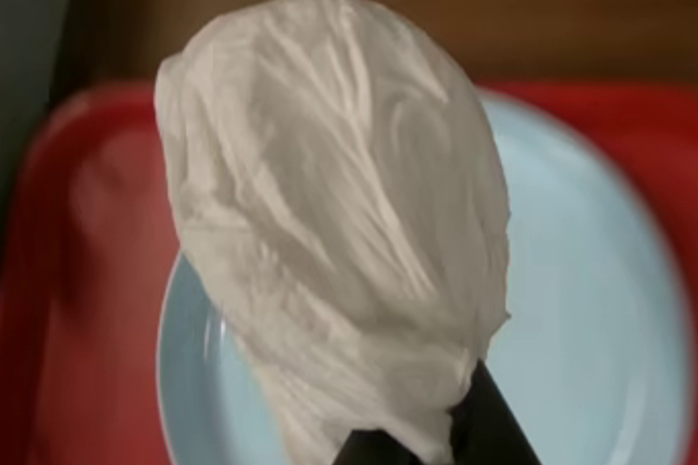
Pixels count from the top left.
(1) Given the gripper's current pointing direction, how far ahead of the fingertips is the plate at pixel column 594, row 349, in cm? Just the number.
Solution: 9.8
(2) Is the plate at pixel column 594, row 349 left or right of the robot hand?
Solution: right
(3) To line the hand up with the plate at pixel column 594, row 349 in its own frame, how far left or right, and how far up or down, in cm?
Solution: 5.1 right, then 8.0 down
